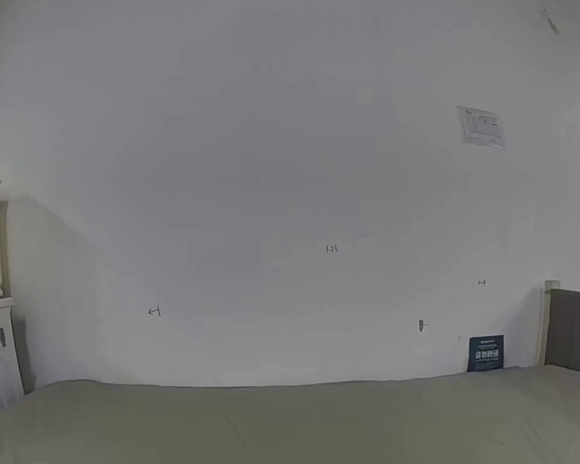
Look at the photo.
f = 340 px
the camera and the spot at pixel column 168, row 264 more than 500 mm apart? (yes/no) Yes.
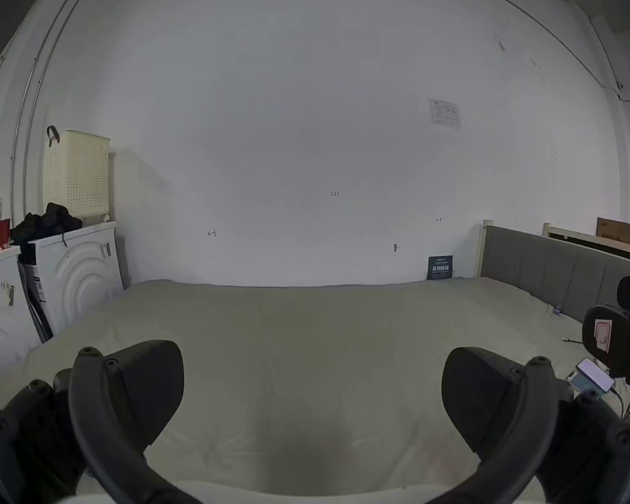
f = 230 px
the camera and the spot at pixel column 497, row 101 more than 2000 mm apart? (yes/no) No.
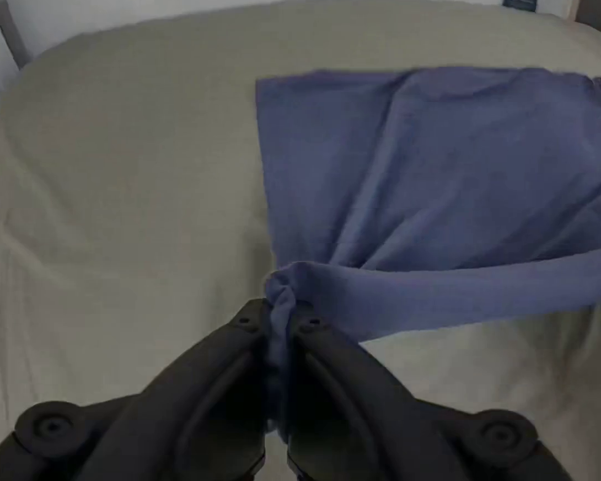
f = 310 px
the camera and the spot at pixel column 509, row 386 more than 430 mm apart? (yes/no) No.
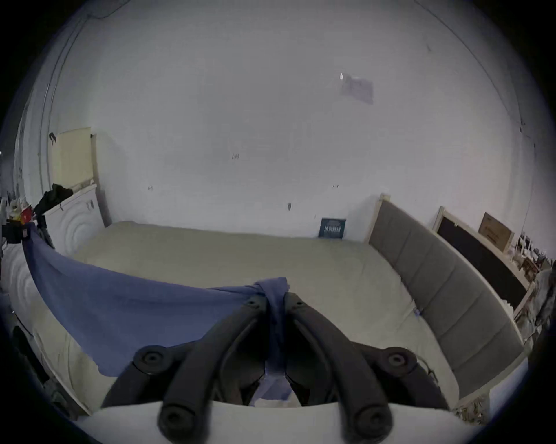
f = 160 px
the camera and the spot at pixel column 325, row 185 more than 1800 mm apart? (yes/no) No.
